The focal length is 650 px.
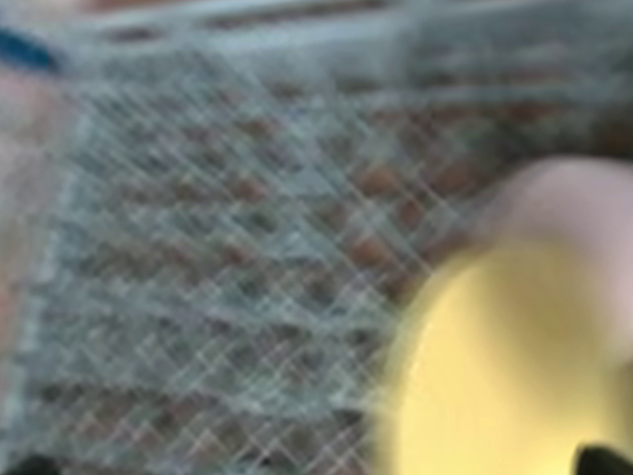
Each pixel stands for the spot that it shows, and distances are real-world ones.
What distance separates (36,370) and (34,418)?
0.124 feet

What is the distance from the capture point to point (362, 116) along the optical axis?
1.623ft

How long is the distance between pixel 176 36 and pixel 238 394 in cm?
28.0

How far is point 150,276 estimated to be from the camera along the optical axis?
50.6 centimetres

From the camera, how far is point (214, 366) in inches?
18.33

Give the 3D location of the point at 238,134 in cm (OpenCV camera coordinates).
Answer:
(-6.3, -8.2, 52.2)

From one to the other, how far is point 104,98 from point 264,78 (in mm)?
145

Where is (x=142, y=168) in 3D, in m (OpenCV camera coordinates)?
(-0.145, -0.057, 0.540)

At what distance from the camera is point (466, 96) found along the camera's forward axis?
47.2 centimetres

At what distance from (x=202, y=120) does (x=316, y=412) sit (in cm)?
25.7

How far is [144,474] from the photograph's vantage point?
1.494ft

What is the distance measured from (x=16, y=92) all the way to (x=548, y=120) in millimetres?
483

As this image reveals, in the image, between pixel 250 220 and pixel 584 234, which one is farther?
pixel 250 220

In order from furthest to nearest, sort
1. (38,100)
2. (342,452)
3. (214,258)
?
(38,100) > (214,258) > (342,452)

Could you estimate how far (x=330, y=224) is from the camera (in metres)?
0.48

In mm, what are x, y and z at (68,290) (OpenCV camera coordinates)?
(-204, 44, 530)

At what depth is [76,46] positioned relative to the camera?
1.787ft

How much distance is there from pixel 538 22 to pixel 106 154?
0.36m

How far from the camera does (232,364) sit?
0.46 metres

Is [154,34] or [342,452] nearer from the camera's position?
[342,452]

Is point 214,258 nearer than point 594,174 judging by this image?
No

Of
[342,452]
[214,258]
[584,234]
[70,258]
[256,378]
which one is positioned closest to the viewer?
[584,234]

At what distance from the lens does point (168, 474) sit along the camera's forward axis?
1.475 feet
